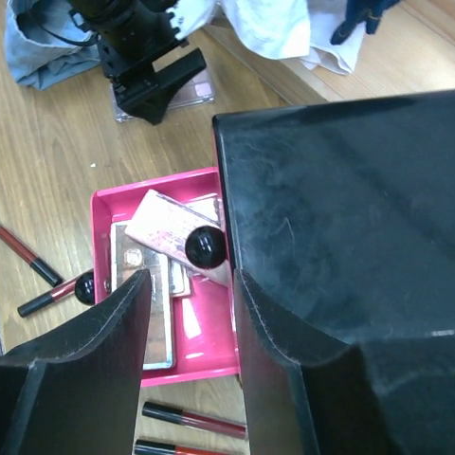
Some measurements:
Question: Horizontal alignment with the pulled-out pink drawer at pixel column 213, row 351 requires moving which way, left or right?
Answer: right

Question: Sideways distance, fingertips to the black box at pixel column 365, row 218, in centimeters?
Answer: right: 10.3

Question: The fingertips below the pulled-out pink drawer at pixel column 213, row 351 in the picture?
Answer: no

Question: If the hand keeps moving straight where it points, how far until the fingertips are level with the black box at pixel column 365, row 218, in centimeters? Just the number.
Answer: 6.8

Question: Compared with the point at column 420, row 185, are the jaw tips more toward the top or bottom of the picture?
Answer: bottom

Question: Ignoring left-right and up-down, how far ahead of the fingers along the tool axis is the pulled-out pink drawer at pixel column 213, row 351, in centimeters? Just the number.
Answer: 4.1

